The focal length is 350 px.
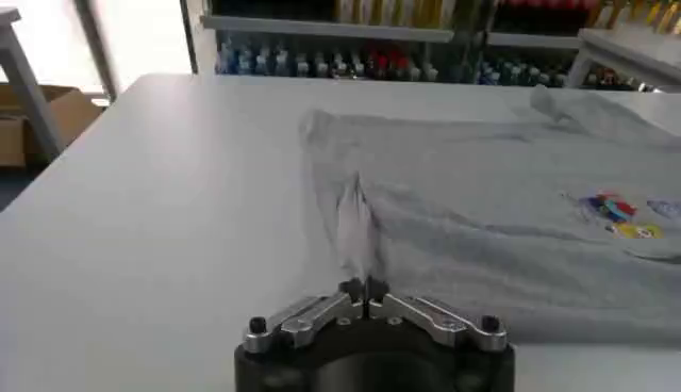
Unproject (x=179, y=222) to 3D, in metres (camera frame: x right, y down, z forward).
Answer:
(-0.137, 0.018, 0.295)

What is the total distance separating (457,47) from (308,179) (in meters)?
1.152

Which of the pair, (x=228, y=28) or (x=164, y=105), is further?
(x=228, y=28)

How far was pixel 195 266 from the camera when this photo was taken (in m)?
0.259

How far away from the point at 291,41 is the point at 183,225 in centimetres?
129.9

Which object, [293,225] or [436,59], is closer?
[293,225]

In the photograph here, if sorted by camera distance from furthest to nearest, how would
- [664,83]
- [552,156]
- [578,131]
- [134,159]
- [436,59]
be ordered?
1. [436,59]
2. [664,83]
3. [578,131]
4. [552,156]
5. [134,159]

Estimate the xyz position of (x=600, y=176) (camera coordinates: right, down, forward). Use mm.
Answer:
(299, -28, 402)

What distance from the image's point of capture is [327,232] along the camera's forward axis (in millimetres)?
299

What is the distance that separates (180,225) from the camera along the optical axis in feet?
0.958

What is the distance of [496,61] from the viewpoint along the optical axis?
1472 millimetres

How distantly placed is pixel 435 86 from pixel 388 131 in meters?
0.214

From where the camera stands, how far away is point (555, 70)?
1.464 m

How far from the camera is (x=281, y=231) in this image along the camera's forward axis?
0.296 metres

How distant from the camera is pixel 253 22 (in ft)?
3.805

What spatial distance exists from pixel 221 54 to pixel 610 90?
159.3cm

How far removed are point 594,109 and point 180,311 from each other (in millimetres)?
643

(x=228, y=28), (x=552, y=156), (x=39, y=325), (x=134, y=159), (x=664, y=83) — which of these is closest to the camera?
(x=39, y=325)

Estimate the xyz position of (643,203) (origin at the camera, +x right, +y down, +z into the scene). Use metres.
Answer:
(0.314, 0.003, 0.363)

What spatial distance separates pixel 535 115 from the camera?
539 millimetres

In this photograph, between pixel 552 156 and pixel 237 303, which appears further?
pixel 552 156

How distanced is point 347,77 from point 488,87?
2.522 feet

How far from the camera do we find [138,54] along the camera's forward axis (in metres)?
1.759
